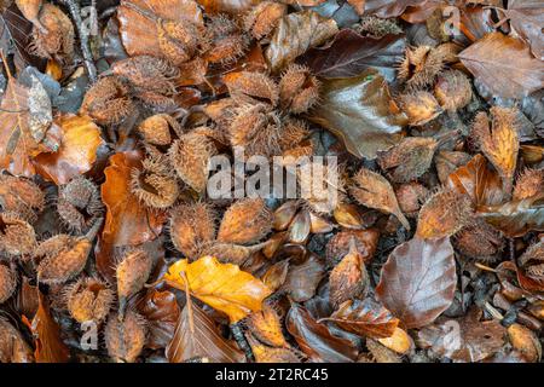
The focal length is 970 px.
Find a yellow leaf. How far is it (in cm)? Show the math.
Position in the image: (219, 286)
Opposite edges: (169, 267), (261, 301)
Apparent size = √((261 - 169)² + (301 - 267)²) = 98 px
Physical size ≈ 3.5 cm
Distance from the camera = focal length · physical size / apparent size = 970 · 3.5 / 98 = 34.6 cm
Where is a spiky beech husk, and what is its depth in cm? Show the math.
Position in the image: (498, 140)
Opposite edges: (491, 108), (510, 190)
Apparent size = √((510 - 491)² + (190 - 108)²) = 84 px
Physical size ≈ 3.2 cm
Distance from the camera = focal length · physical size / apparent size = 970 · 3.2 / 84 = 37.0 cm
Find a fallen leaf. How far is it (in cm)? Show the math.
Position in the image: (123, 212)
Opposite edges: (111, 278), (128, 151)
Apparent size = √((128 - 111)² + (278 - 151)²) = 128 px
Physical size ≈ 4.7 cm
Distance from the camera = focal length · physical size / apparent size = 970 · 4.7 / 128 = 35.6 cm
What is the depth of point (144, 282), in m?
0.358
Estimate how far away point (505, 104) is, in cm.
38.4
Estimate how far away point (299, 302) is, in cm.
36.2
